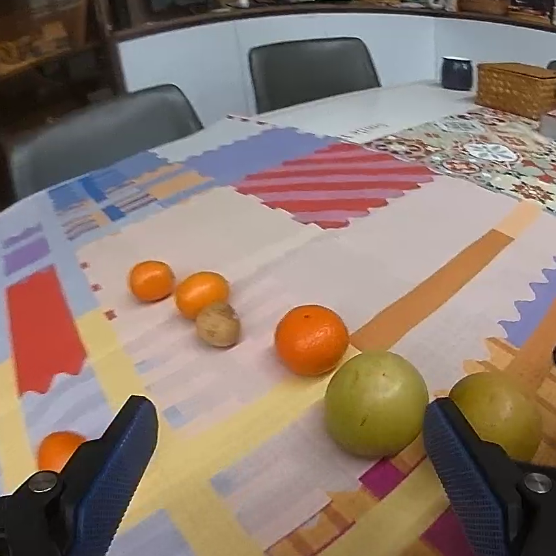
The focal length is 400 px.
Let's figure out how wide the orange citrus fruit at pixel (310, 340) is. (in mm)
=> around 40 mm
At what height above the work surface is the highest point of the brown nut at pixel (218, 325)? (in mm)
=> around 25 mm
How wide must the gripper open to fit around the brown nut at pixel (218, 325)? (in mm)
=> around 27 mm
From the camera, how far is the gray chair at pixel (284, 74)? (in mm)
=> around 890 mm
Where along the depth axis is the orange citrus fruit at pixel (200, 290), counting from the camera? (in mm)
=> around 255 mm
